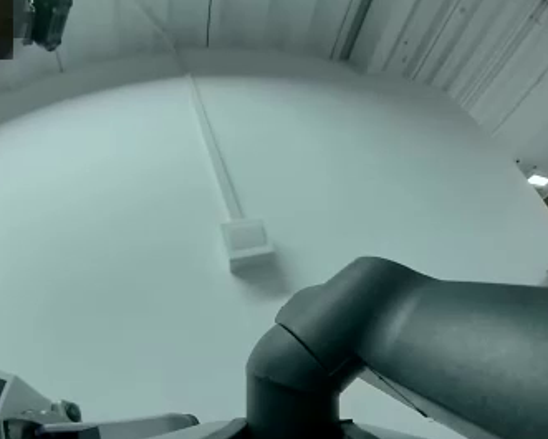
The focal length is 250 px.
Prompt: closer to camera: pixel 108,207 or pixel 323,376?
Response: Looks like pixel 323,376.

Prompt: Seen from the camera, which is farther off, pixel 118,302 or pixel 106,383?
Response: pixel 118,302

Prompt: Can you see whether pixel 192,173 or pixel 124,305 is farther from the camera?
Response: Farther: pixel 192,173

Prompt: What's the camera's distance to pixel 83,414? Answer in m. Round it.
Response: It's about 0.26 m away.

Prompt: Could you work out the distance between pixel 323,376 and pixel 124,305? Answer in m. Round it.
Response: Just about 0.43 m.

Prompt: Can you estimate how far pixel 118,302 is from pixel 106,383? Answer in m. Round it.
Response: Around 0.14 m, point to point.

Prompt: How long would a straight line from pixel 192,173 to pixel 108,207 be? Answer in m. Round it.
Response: Approximately 0.20 m.

